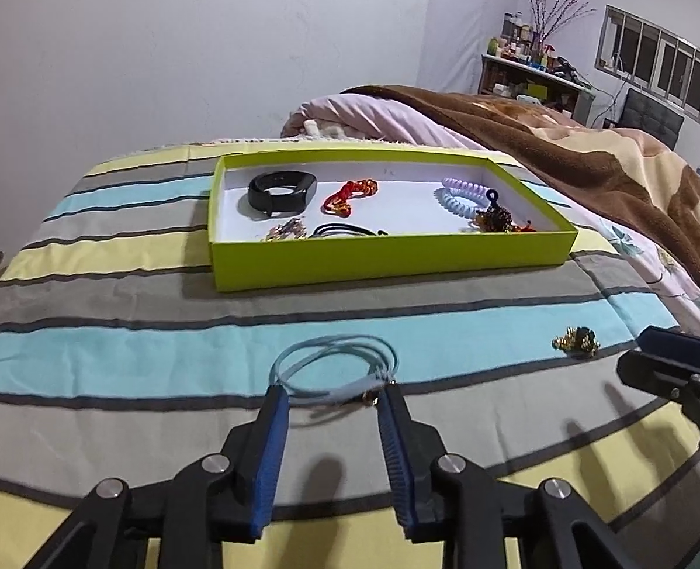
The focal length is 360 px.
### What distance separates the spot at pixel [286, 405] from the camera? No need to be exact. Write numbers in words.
eleven centimetres

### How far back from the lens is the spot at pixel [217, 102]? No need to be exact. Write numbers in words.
one hundred twelve centimetres

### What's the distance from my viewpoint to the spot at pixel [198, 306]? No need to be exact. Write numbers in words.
nineteen centimetres

